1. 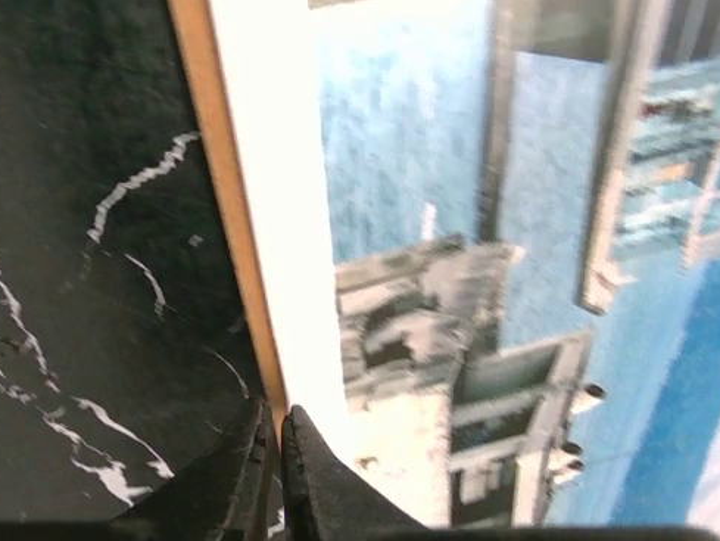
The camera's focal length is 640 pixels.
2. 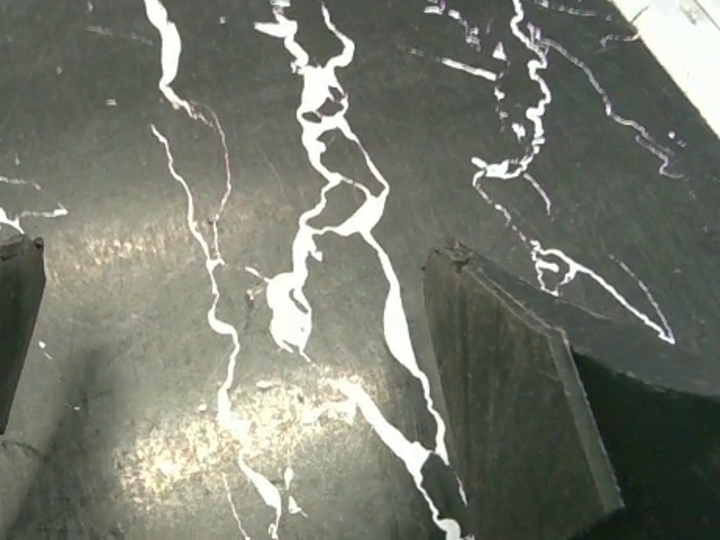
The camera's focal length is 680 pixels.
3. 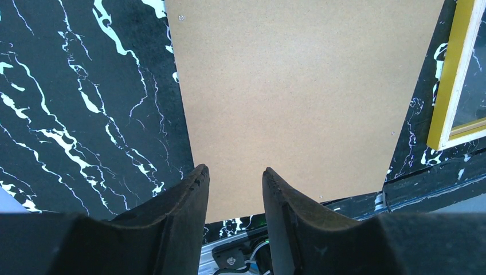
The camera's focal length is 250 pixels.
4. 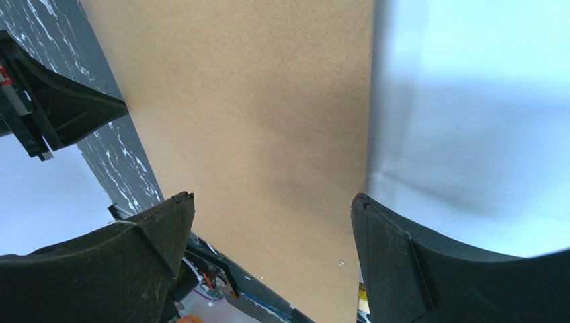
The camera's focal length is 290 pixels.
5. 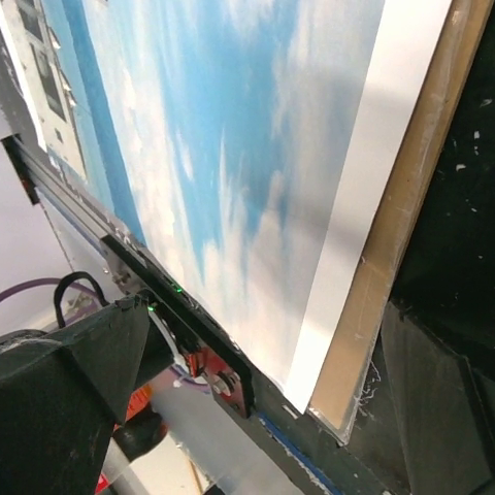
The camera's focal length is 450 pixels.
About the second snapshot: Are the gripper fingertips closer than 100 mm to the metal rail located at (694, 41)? no
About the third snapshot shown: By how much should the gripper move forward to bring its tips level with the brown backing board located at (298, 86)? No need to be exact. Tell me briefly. The brown backing board located at (298, 86) is 156 mm ahead.
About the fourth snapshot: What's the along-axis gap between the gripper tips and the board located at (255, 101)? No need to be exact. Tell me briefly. About 74 mm along the axis.
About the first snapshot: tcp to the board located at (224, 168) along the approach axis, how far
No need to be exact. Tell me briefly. 15 mm ahead.
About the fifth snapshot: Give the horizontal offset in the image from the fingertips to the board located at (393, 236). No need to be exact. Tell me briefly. It comes to 39 mm to the right.
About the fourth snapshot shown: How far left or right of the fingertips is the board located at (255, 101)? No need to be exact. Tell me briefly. I'd say 11 mm to the left.
